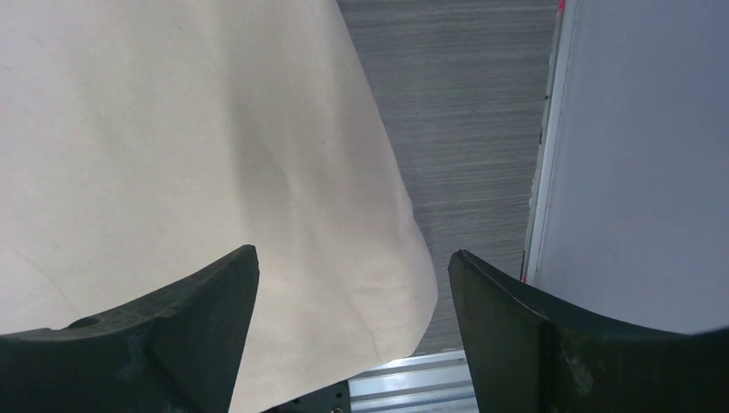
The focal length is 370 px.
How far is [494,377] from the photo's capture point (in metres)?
0.10

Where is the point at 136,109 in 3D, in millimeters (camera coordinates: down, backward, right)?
(-48, -174, -106)

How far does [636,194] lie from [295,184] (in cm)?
22.4

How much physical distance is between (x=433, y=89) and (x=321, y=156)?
0.11 m

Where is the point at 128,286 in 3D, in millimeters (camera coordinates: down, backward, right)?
(44, -215, -135)

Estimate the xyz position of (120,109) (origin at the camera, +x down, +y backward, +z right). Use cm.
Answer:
(-4.7, -17.2, -11.2)

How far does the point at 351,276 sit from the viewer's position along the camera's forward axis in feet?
0.71

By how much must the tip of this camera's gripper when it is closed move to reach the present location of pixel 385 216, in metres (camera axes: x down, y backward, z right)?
(-0.015, -0.063, 0.017)

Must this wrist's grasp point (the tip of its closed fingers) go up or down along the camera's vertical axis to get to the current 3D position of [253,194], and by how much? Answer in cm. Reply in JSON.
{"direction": "up", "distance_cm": 2.7}

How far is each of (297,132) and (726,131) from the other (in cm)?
22.2

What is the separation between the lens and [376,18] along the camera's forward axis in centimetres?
24.1

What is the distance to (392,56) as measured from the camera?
0.824 feet

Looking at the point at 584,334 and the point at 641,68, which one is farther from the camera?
the point at 641,68

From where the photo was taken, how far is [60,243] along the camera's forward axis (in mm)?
200

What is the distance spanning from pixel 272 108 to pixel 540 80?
200mm

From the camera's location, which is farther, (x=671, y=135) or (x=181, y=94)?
(x=671, y=135)

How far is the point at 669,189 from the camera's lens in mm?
224

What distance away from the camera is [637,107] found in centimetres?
23.6

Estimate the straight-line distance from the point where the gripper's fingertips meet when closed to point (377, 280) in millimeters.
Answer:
73

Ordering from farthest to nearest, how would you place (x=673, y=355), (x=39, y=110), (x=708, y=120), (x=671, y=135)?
(x=671, y=135) > (x=708, y=120) > (x=39, y=110) > (x=673, y=355)

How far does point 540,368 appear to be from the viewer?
0.247 feet

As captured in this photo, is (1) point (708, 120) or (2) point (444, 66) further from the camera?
(2) point (444, 66)

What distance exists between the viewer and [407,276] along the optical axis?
219mm

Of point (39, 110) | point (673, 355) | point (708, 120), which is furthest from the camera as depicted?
point (708, 120)

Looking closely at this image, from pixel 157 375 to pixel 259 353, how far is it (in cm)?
15.4

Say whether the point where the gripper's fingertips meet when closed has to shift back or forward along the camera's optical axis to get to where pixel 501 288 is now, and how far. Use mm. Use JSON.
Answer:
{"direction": "back", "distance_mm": 52}

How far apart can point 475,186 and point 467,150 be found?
3.1cm
